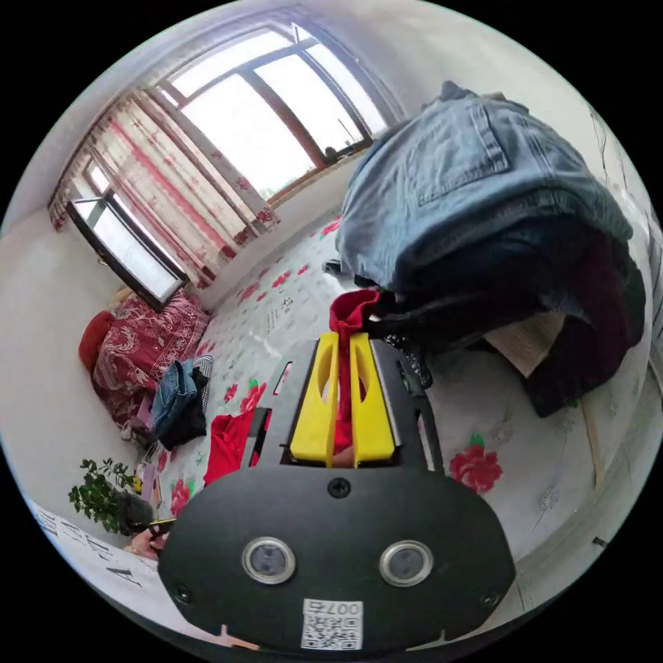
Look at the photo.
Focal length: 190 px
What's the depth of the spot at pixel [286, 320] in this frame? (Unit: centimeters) Approximately 81.9 centimeters.
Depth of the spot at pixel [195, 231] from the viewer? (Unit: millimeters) Approximately 1383 millimeters.
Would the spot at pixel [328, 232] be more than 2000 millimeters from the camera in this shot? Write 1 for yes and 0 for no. 0
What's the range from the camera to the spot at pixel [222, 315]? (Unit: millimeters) Approximately 1516 millimeters.
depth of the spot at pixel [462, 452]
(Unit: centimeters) Approximately 23.8 centimeters.
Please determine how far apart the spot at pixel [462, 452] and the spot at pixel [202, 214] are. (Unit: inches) Approximately 84.7 inches.
